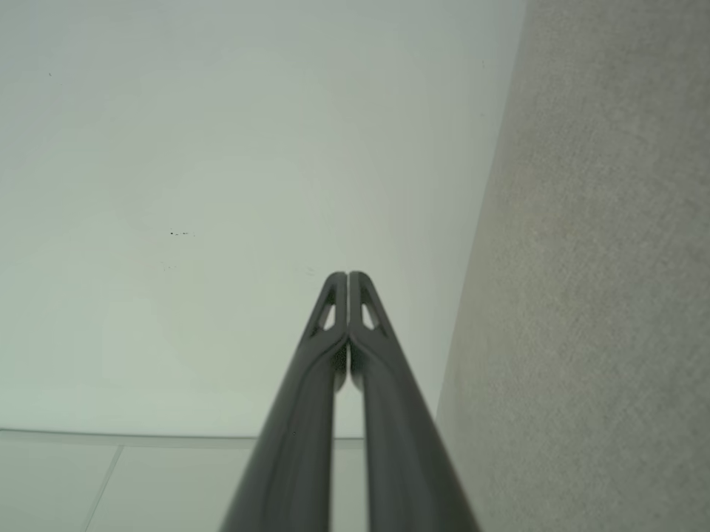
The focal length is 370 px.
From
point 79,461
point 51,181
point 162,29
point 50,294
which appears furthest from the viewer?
point 79,461

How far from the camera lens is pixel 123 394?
2.100 ft

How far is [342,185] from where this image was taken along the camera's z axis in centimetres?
45.0

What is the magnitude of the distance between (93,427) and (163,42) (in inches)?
27.58

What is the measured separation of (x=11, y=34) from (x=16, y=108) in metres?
0.080

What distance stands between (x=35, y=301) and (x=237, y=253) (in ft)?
1.135

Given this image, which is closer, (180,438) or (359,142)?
(359,142)

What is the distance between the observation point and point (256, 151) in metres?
0.424

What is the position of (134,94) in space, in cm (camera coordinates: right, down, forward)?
(-25.0, -19.6, 39.4)

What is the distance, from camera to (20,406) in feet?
2.117

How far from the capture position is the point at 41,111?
40.0cm

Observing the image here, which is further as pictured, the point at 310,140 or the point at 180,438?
the point at 180,438

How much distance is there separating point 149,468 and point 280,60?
731mm

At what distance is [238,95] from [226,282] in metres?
0.238

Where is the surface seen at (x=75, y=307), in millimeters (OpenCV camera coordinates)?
(-429, 64, 531)

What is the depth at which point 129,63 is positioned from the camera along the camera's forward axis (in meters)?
0.382

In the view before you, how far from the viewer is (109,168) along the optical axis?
1.407 ft

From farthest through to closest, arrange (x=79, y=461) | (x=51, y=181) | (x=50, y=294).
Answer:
(x=79, y=461)
(x=50, y=294)
(x=51, y=181)

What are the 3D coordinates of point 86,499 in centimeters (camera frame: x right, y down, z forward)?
(-48.1, 42.0, 61.2)

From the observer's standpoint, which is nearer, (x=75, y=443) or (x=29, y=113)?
(x=29, y=113)

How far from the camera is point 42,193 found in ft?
1.450

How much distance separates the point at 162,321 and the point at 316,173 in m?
0.334

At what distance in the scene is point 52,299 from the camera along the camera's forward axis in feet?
1.708
